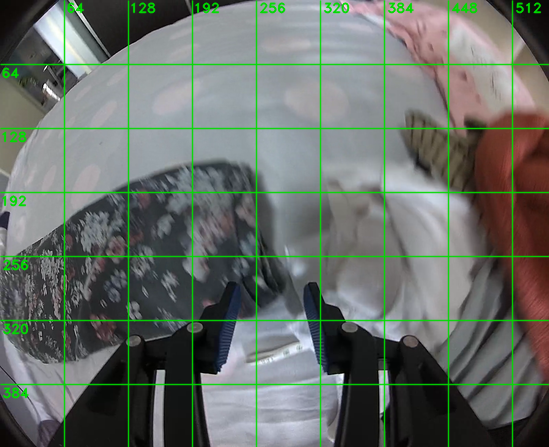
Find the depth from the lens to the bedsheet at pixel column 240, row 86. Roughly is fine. Around 23 centimetres.
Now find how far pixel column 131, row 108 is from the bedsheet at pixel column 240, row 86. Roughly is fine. Around 20 centimetres.
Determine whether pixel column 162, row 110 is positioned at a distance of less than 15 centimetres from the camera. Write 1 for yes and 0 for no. 0
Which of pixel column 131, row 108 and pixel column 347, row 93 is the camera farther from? Pixel column 131, row 108.
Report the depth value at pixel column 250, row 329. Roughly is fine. Around 17 centimetres.
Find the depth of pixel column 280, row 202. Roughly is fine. Around 19 centimetres.
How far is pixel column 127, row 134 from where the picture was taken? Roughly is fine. Around 23 centimetres.
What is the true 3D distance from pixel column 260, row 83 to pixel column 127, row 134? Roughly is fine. Around 20 centimetres.
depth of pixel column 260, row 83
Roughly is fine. Around 22 centimetres.
